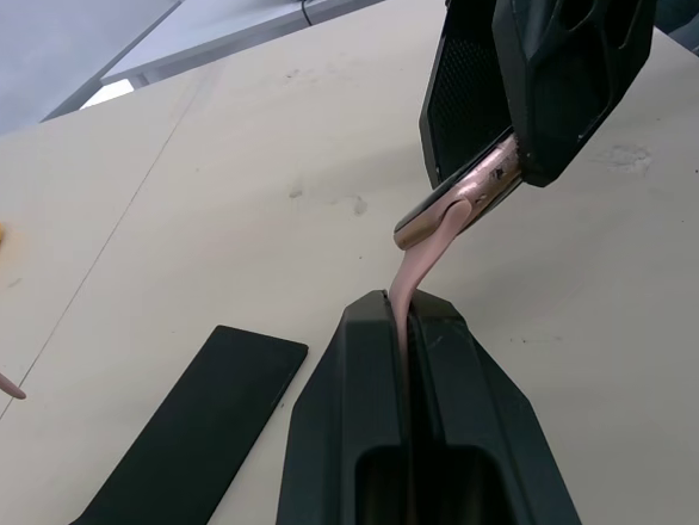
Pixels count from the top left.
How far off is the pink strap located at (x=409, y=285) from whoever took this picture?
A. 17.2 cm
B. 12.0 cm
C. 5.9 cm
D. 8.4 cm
D
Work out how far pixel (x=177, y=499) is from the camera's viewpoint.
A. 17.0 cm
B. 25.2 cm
A
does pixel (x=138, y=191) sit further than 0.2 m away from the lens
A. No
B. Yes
B
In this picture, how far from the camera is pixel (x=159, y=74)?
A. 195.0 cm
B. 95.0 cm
B
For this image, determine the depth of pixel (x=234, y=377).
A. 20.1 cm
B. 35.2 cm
A
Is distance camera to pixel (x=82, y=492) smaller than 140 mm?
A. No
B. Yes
A
